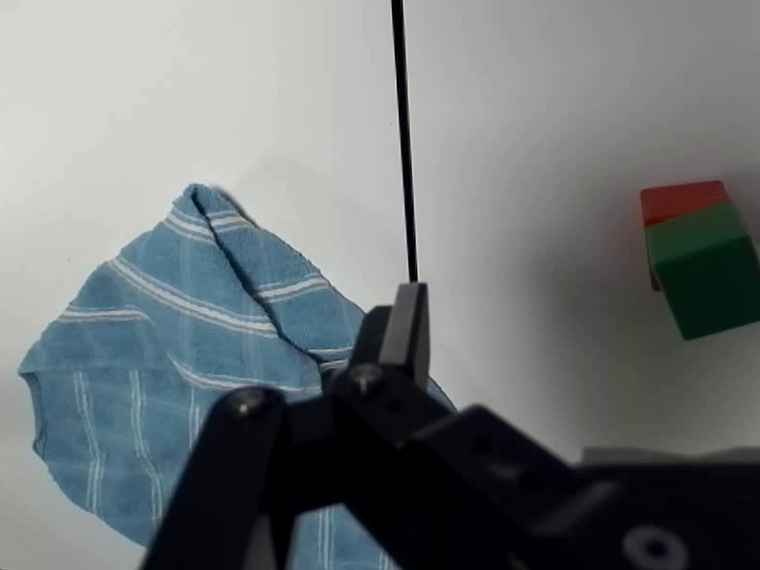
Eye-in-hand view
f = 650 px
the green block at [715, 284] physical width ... 5 cm.
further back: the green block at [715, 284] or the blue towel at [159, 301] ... The blue towel.
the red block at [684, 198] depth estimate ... 39 cm.
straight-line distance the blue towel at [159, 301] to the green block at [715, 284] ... 37 cm.
